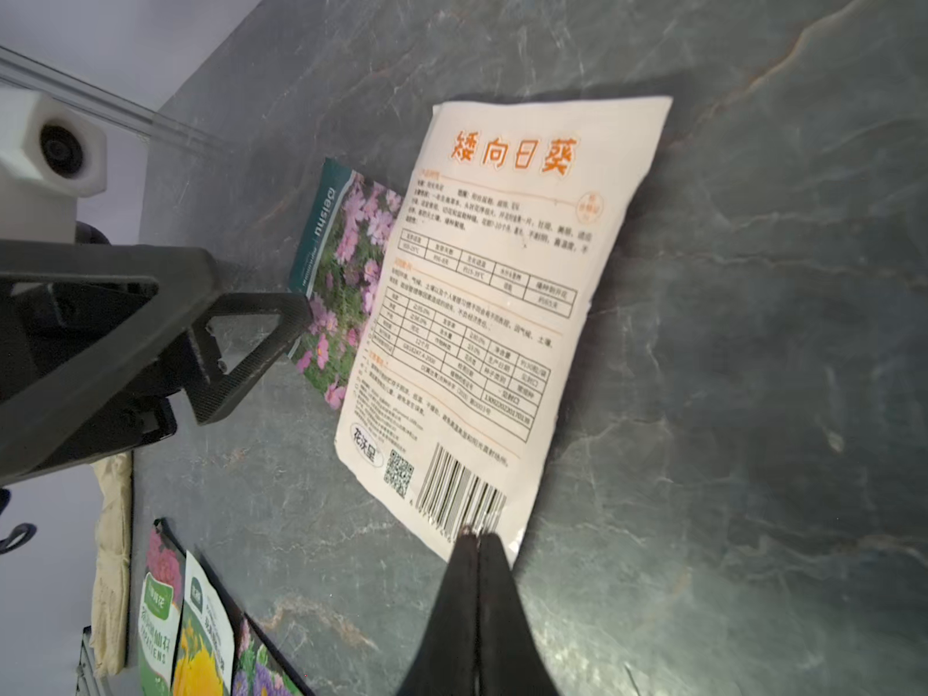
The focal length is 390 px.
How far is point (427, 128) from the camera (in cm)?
19.0
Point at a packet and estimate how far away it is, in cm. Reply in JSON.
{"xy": [525, 177], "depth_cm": 14.5}
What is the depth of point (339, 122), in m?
0.242
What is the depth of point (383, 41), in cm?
22.0
